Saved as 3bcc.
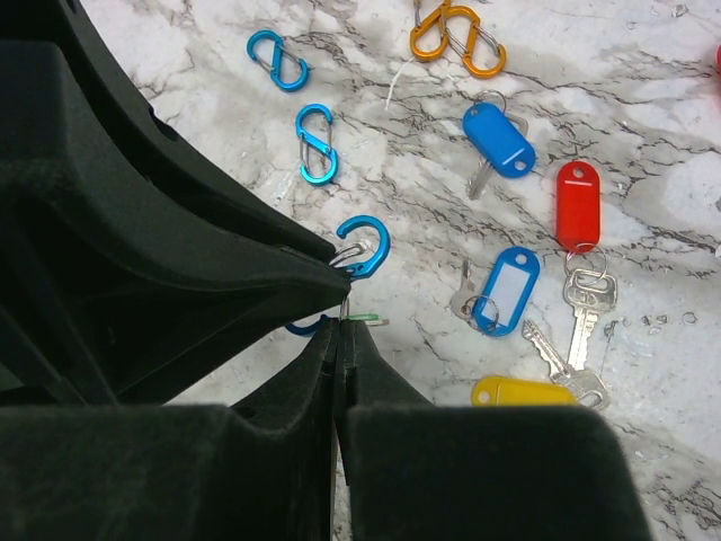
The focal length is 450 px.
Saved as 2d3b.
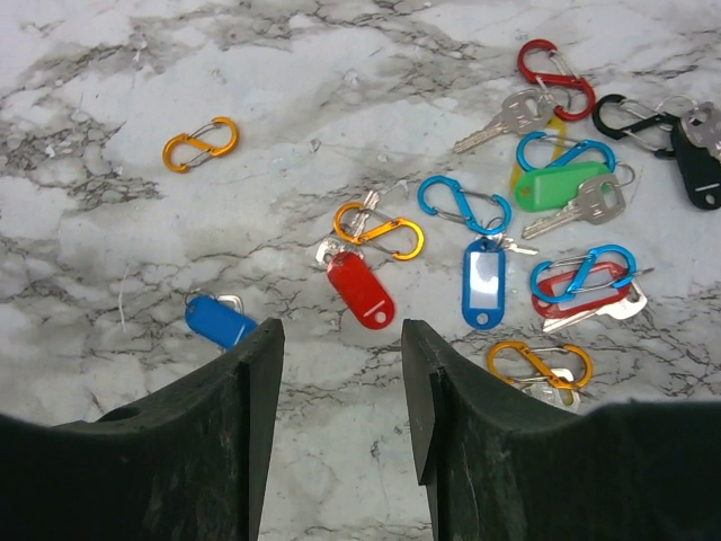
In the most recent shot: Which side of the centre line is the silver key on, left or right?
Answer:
Right
